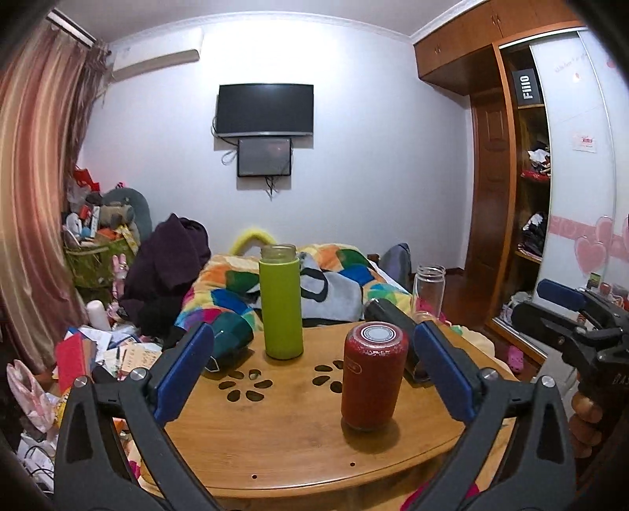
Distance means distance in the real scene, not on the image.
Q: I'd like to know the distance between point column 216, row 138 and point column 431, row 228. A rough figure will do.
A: 210 cm
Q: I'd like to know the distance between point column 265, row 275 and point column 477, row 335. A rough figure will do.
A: 61 cm
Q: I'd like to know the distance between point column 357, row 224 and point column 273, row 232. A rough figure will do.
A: 71 cm
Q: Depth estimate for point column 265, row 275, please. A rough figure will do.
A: 34 cm
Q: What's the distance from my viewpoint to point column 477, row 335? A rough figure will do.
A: 55 cm
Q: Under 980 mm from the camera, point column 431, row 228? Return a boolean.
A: false
